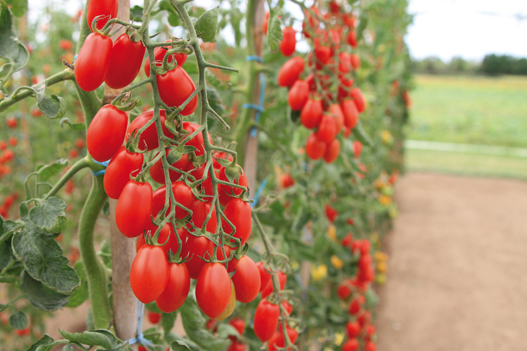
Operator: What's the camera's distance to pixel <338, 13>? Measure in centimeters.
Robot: Around 80 centimeters.
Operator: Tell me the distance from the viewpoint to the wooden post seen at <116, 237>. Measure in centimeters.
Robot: Around 46 centimeters.
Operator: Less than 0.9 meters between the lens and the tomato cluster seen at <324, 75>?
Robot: Yes.
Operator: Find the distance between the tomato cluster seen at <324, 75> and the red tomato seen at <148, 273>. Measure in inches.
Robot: Around 15 inches.
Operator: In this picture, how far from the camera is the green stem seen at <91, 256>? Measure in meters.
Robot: Around 0.48 meters.
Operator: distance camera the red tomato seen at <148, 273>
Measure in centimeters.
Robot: Around 36 centimeters.
